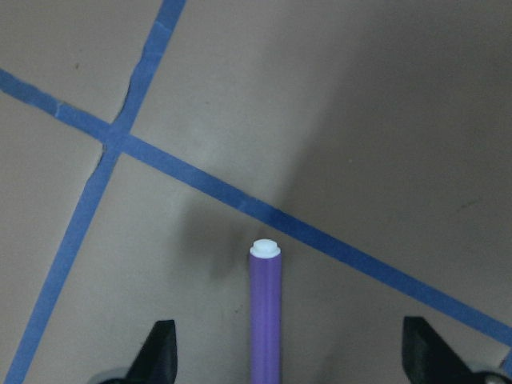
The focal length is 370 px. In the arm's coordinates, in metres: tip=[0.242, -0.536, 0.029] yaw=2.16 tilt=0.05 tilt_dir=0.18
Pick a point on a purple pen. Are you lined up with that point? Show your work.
Purple pen: pixel (266, 252)
Spot straight below the gripper: (283, 294)
Offset right in the picture: about -0.008 m
Offset up in the picture: about 0.024 m
Picture right, in the arm's axes = (cos(yaw), sin(yaw)) = (cos(2.16), sin(2.16)) = (-0.556, 0.831)
Picture up, in the arm's axes = (-sin(yaw), cos(yaw)) = (-0.831, -0.556)
Move = offset right * picture right + offset up * picture up = -0.008 * (-0.556, 0.831) + 0.024 * (-0.831, -0.556) = (-0.015, -0.020) m
Goal = tip + move = (0.242, -0.536) + (-0.015, -0.020) = (0.227, -0.556) m
Distance to move = sqrt((-0.015)^2 + (-0.020)^2) = 0.025 m
Lined up (within 0.02 m)? 0.025 >= 0.02, so no
